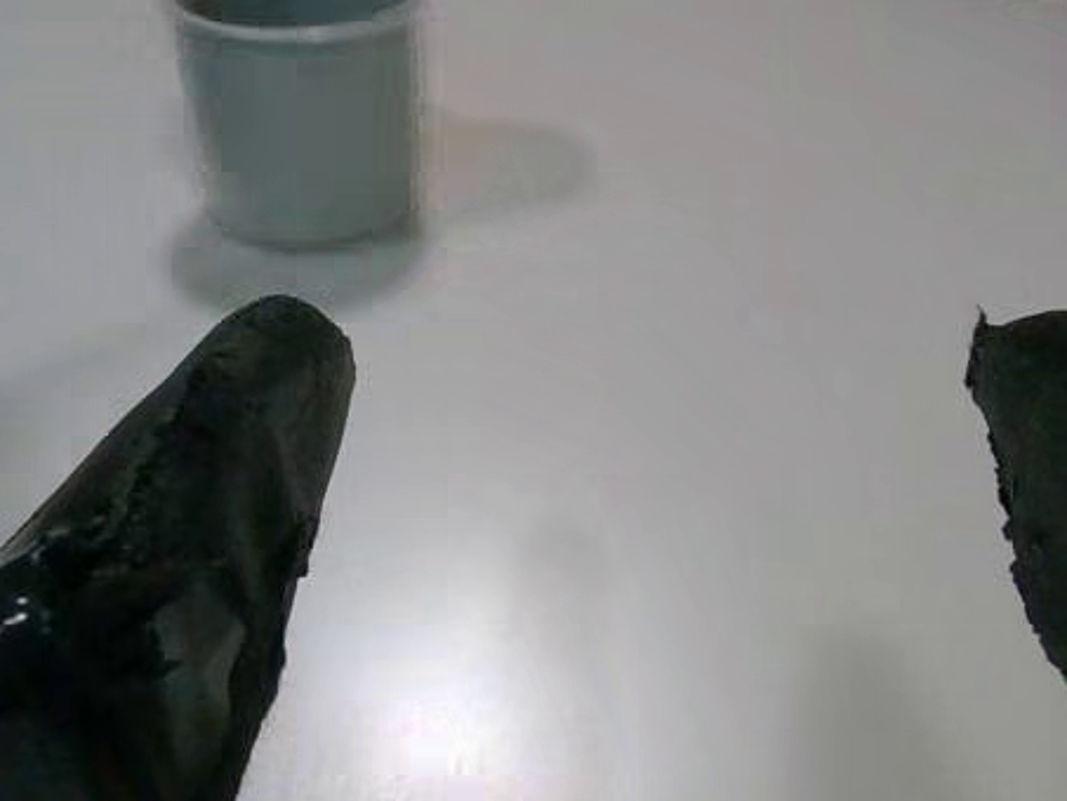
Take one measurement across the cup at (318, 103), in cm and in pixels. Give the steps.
Actual size ≈ 7.1 cm
Edges: (191, 110), (419, 99)
Size in pixels = √((419 - 191)² + (110 - 99)²) = 228 px
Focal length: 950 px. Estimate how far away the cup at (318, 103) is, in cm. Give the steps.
Depth = focal length × actual size / size in pixels = 950 × 7.1 / 228 = 29.6 cm
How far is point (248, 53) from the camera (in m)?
0.27
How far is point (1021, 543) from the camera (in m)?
0.09
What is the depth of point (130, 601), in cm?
6.2
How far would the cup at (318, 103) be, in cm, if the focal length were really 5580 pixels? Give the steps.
Depth = focal length × actual size / size in pixels = 5580 × 7.1 / 228 = 173.8 cm
